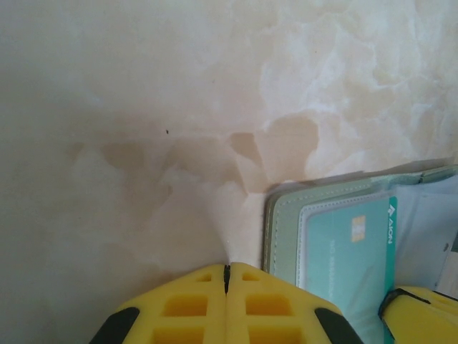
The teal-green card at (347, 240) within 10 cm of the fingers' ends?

Yes.

